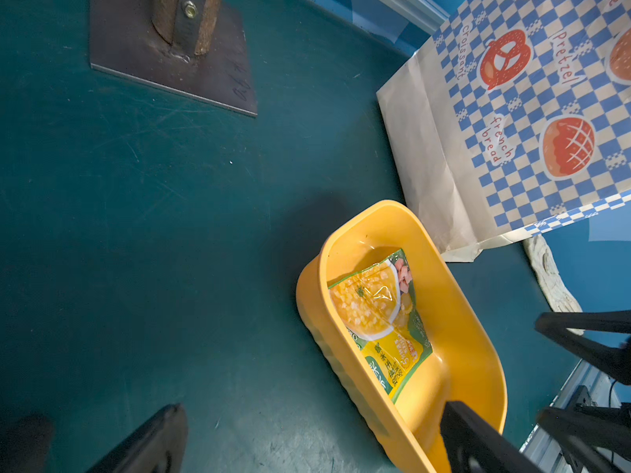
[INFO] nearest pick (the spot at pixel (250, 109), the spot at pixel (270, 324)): the spot at pixel (270, 324)
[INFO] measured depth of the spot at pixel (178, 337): 18.7 cm
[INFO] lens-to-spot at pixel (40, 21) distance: 20.9 cm
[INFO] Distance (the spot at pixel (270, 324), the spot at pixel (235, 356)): 3.7 cm
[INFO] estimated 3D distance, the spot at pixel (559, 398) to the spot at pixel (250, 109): 66.9 cm
